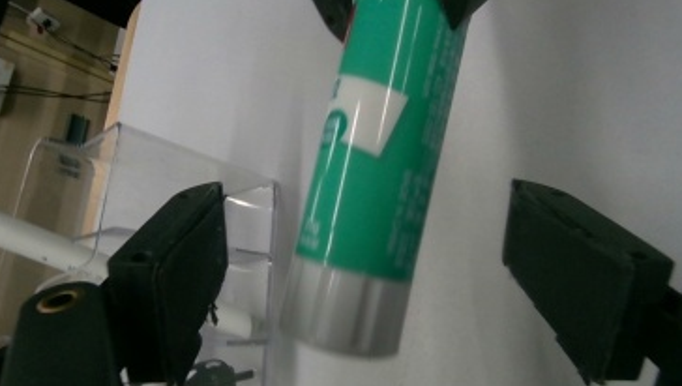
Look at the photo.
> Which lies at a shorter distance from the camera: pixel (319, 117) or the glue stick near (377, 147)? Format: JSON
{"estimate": "glue stick near (377, 147)"}
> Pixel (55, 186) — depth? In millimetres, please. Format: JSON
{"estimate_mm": 182}
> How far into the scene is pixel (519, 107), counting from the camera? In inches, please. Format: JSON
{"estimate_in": 5.8}
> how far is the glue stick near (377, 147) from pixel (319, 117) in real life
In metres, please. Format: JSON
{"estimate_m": 0.143}
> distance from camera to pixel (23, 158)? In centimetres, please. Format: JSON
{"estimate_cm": 126.1}
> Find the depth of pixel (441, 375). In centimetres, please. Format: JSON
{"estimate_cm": 14.2}
